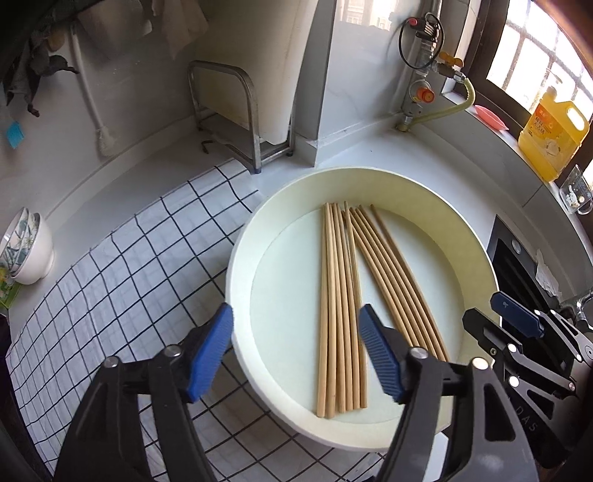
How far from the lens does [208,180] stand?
295 millimetres

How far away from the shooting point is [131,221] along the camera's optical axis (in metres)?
0.257

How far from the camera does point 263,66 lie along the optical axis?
202mm

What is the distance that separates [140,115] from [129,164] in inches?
4.03

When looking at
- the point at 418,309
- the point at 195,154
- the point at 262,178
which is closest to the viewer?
the point at 418,309

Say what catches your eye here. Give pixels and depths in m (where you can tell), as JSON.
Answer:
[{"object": "yellow detergent bottle", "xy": [552, 136]}, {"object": "checked cloth", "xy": [122, 267], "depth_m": 0.249}, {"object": "round cream tray", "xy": [459, 237], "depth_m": 0.237}, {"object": "metal rack", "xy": [237, 122], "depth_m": 0.302}]

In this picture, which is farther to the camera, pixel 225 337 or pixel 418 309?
pixel 418 309

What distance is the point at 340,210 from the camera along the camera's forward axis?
0.916 feet

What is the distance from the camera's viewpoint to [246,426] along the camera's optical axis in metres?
0.177

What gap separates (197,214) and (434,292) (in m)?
0.327

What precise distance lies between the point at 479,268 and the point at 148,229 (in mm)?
436

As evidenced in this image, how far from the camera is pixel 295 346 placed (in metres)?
0.202

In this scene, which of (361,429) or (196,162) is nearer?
(361,429)

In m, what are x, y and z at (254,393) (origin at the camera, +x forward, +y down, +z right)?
(0.197, 0.148, -0.042)

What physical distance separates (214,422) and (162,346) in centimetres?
10.4

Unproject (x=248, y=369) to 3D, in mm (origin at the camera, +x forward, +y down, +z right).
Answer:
(139, 83, -33)

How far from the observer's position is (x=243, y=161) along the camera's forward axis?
0.349 meters

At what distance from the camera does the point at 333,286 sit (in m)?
0.228
